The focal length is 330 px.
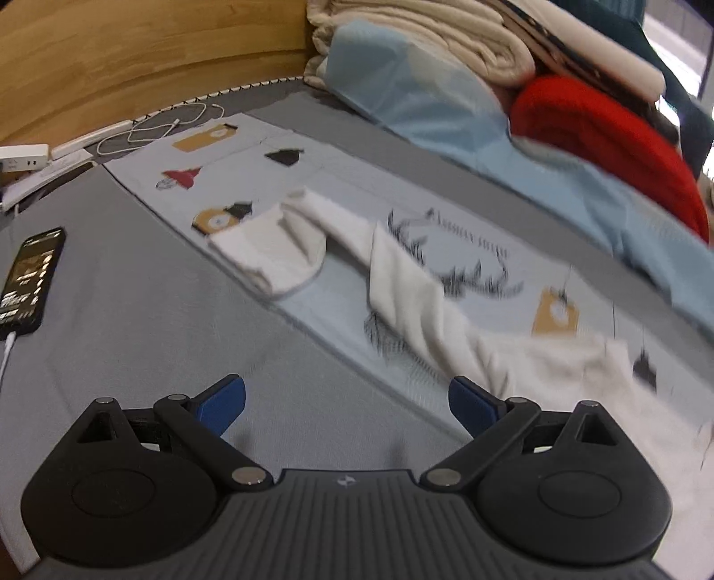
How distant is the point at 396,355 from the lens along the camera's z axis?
0.284 meters

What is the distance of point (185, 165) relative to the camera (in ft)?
1.455

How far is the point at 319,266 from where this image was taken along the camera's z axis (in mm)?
342

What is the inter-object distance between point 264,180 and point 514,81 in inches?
23.32

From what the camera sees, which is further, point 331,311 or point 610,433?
point 331,311

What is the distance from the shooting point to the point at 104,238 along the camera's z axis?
323 mm

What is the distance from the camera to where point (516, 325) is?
0.330m

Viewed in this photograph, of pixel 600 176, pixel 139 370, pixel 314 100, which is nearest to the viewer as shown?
pixel 139 370

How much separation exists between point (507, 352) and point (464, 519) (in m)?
0.284

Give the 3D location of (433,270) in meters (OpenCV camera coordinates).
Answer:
(0.097, -0.032, 0.365)

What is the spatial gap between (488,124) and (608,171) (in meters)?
0.279

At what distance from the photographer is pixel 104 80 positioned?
42.4 centimetres

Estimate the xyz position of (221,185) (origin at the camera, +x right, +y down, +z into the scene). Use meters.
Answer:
(-0.175, -0.157, 0.418)

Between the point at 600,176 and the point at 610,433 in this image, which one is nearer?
the point at 610,433

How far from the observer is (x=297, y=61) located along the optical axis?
2.623 ft

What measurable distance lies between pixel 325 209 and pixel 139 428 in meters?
0.330

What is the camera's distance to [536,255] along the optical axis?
428 mm

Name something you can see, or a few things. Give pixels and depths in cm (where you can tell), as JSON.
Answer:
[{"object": "power strip", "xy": [22, 156]}, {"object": "phone", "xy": [31, 281]}, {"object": "mat", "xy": [250, 179], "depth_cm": 43.7}]
